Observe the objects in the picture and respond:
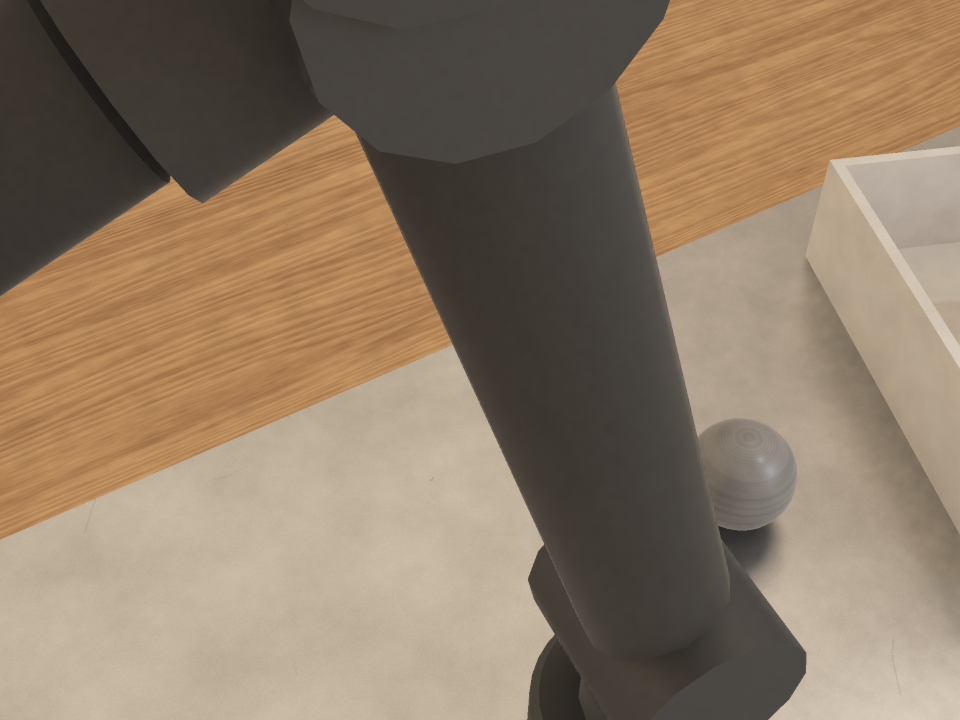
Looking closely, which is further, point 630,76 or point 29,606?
point 630,76

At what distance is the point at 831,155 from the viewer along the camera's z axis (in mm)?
2433

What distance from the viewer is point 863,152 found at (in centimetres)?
244.1

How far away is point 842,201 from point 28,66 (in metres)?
0.600

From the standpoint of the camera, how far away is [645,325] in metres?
0.333

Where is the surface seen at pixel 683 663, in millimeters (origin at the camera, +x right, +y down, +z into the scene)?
(73, 110, 460)

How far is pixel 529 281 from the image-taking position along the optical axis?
0.979 feet

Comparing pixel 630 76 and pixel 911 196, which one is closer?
pixel 911 196

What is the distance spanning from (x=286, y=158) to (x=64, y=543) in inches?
72.03

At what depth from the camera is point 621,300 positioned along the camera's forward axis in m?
0.317

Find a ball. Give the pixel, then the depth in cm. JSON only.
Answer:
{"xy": [747, 472], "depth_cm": 62.0}

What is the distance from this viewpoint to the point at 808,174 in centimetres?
239.0

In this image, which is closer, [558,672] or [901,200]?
[558,672]

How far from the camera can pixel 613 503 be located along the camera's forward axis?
1.245ft

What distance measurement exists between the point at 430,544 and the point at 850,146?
2014mm

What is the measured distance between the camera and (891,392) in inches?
28.18

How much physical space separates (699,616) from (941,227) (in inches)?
17.65

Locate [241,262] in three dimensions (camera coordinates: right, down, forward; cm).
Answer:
(-41.1, -16.8, 219.8)
